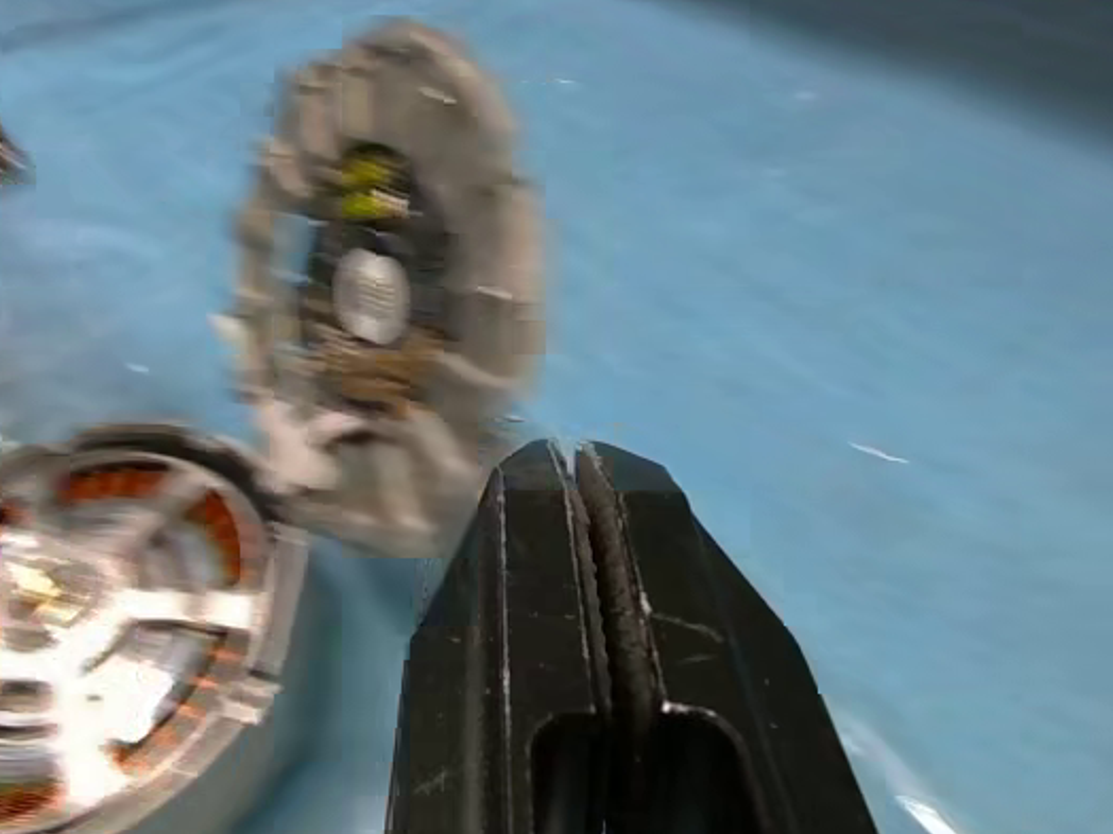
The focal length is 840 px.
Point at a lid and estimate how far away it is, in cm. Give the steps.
Pixel: (389, 287)
Endpoints: (386, 24), (386, 552)
Apparent size = 552 - 24 = 528 px
Real size ≈ 8.9 cm
Depth = focal length * real size / apparent size = 840 * 8.9 / 528 = 14.2 cm
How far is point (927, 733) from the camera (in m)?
0.157
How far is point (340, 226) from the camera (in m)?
0.158
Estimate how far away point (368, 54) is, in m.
0.142
